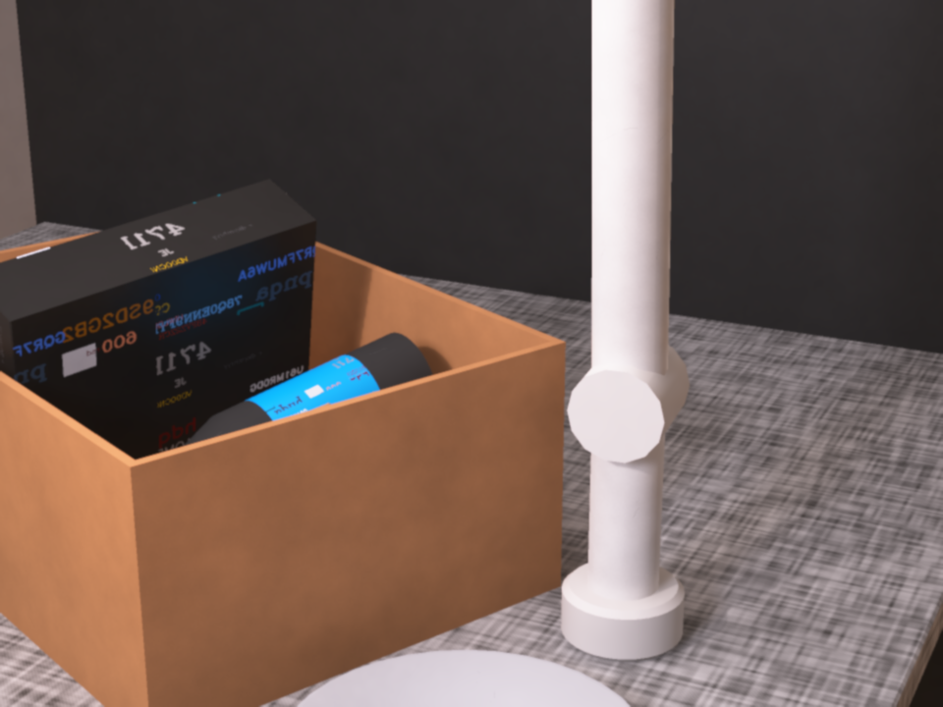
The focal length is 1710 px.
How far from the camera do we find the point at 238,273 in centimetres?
109.2

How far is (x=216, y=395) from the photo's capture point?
114.2cm

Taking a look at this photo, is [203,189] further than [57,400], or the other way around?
[203,189]

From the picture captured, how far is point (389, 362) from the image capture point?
110.3 centimetres

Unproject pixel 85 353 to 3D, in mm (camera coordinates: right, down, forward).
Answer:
(-236, 0, 1048)

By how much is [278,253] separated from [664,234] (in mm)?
276

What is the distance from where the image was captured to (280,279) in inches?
44.06

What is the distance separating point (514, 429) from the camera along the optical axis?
1.050m

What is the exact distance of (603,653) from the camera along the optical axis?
3.360 ft

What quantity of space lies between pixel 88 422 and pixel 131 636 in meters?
0.197

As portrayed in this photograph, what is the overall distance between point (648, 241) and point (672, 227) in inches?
25.72

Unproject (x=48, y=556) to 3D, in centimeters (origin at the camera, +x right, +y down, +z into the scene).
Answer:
(-24.7, 11.8, 99.8)

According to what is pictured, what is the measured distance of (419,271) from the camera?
5.673 feet

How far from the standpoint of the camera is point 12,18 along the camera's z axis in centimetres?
356.0

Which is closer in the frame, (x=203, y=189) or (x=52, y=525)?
(x=52, y=525)

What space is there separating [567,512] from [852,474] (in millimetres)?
226

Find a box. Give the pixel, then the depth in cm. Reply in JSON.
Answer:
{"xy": [164, 316], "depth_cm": 107.2}

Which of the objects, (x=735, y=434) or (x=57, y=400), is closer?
(x=57, y=400)
